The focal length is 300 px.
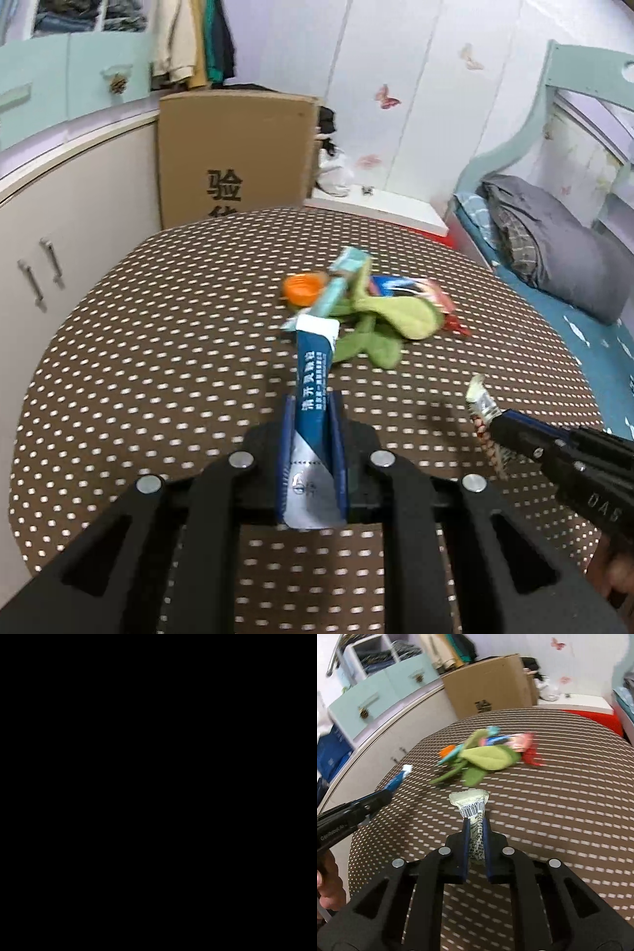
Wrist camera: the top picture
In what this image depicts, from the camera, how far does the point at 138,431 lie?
6.01 inches

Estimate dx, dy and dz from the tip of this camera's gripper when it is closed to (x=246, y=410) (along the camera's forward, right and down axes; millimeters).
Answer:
(51, -39, 21)

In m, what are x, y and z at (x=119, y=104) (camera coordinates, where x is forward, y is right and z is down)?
(0.545, -0.546, -0.610)

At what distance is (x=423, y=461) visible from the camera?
17.5cm

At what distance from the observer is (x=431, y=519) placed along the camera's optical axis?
5.1 centimetres

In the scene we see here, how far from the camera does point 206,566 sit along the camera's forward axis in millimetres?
38

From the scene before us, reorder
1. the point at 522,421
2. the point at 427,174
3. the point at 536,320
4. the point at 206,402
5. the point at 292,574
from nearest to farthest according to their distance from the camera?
the point at 292,574 < the point at 522,421 < the point at 206,402 < the point at 536,320 < the point at 427,174

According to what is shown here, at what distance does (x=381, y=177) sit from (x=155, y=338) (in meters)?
1.50

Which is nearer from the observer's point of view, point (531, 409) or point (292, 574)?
point (292, 574)

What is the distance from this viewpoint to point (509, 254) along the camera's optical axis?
1.05 metres

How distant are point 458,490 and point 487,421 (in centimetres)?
11.6

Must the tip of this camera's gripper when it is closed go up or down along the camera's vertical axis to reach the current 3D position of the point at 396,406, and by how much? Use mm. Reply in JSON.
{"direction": "down", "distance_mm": 25}

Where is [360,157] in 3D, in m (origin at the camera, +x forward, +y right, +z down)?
(1.350, 0.220, -0.807)

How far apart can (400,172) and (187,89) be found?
1.08 metres

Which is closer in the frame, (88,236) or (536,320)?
(536,320)

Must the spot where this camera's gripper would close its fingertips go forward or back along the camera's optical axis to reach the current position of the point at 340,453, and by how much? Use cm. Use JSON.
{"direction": "back", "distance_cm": 4.7}

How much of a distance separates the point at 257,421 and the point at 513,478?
0.649 feet

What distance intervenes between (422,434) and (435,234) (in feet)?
4.18

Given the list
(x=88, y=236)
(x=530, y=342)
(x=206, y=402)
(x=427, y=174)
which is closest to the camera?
(x=206, y=402)

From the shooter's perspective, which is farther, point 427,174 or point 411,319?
point 427,174

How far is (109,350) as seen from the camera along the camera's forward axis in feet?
0.61

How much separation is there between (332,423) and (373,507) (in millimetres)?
40

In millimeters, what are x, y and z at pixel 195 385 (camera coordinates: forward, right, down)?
(185, -81, 45)

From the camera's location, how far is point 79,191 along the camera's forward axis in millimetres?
454

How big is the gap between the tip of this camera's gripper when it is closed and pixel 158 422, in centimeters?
10.2

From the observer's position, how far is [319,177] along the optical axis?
1.22m

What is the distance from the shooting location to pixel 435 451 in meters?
0.18
